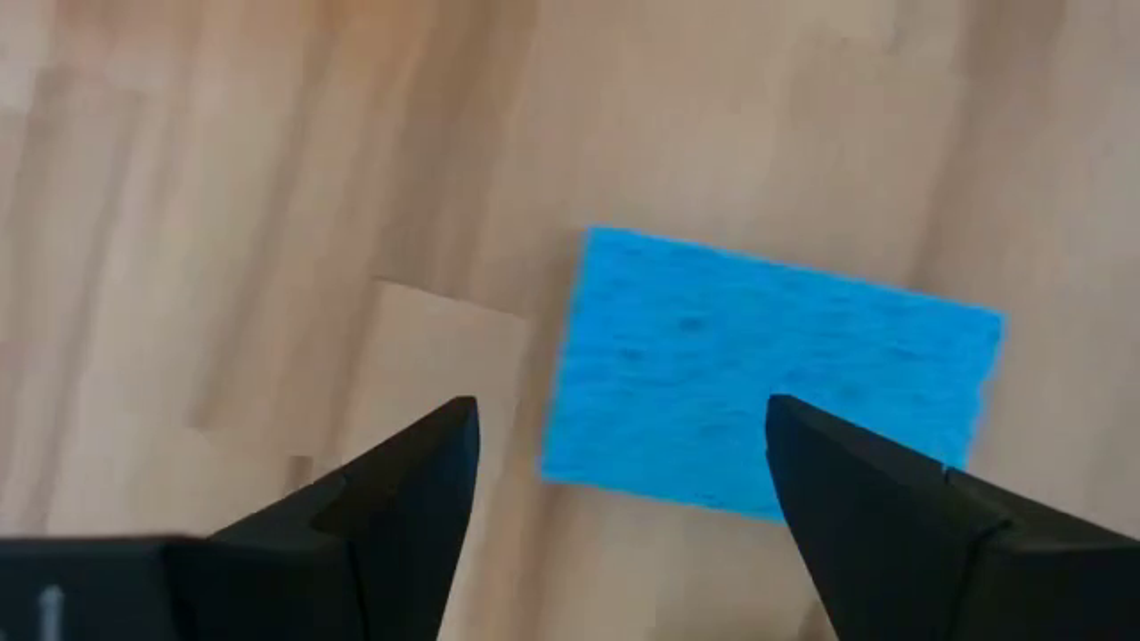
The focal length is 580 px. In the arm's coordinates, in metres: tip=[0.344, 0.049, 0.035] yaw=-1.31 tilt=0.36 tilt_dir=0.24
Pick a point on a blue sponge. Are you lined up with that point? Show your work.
Blue sponge: pixel (709, 328)
Going straight down, the gripper lands at: (615, 405)
Error right in the image: about 0.023 m
Error up in the image: about 0.019 m
Image right, in the arm's axes = (cos(yaw), sin(yaw)) = (cos(-1.31), sin(-1.31)) = (0.258, -0.966)
Image up, in the arm's axes = (-sin(yaw), cos(yaw)) = (0.966, 0.258)
Move = error right * image right + error up * image up = 0.023 * (0.258, -0.966) + 0.019 * (0.966, 0.258) = (0.024, -0.017) m
New position = tip + move = (0.344, 0.049) + (0.024, -0.017) = (0.368, 0.032) m
Distance to move = sqrt(0.024^2 + (-0.017)^2) = 0.029 m
Lined up (within 0.02 m)? 0.029 >= 0.02, so no
